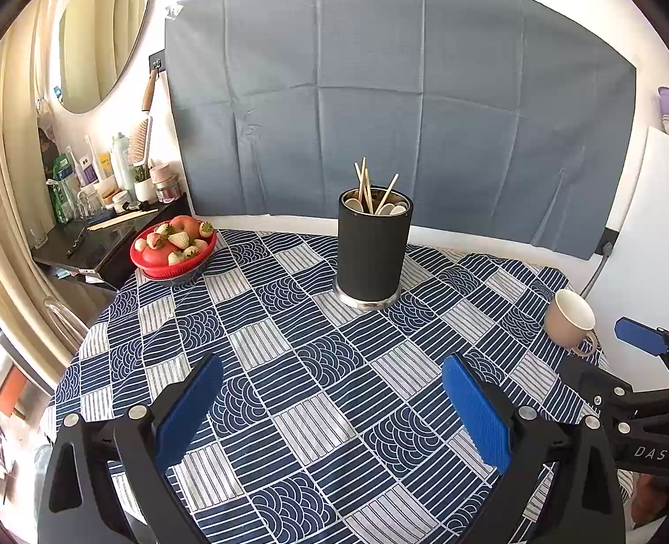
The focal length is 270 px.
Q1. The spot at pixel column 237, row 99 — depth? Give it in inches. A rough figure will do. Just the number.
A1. 19

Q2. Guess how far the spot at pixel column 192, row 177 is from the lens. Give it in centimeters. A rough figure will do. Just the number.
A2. 63

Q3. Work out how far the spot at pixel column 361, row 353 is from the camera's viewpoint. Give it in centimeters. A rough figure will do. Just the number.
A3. 37

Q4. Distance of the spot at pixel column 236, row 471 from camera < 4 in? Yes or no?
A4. no

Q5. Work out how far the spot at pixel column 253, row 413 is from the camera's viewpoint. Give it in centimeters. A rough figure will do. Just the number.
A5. 29

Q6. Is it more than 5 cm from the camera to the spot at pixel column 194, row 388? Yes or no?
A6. yes

